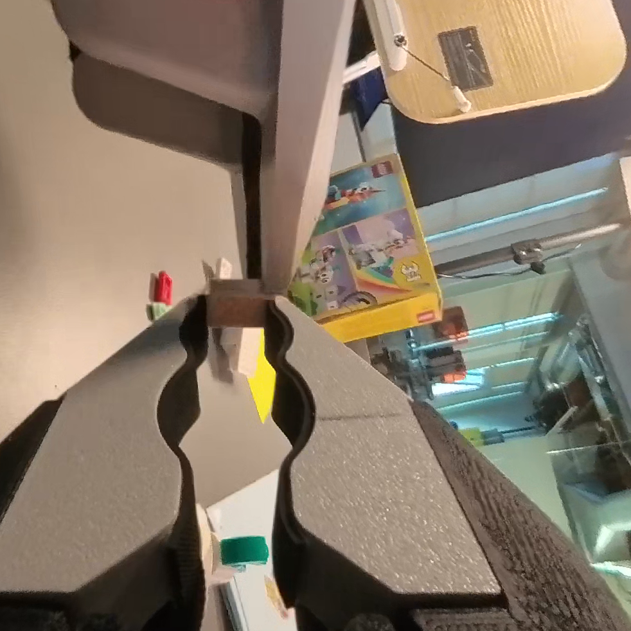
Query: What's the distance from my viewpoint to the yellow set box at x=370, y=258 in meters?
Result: approximately 0.507 m
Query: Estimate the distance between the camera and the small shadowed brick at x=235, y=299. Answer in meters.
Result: approximately 0.120 m
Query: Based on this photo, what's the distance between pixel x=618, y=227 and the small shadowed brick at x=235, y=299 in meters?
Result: approximately 0.855 m
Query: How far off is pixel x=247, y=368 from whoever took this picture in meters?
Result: approximately 0.311 m
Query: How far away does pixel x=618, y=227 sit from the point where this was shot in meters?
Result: approximately 0.838 m
